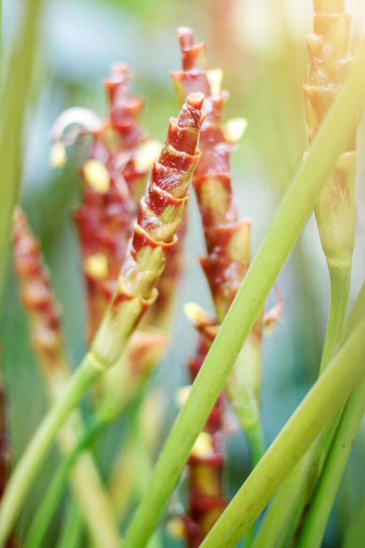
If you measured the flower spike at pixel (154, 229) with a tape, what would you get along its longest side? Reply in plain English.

In real life, the flower spike at pixel (154, 229) is about 5.4 centimeters long.

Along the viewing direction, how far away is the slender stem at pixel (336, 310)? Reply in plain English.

The range from the camera to the slender stem at pixel (336, 310) is 16.8 centimeters.

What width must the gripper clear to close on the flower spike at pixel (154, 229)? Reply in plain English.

The span of the flower spike at pixel (154, 229) from edge to edge is 0.8 centimeters.

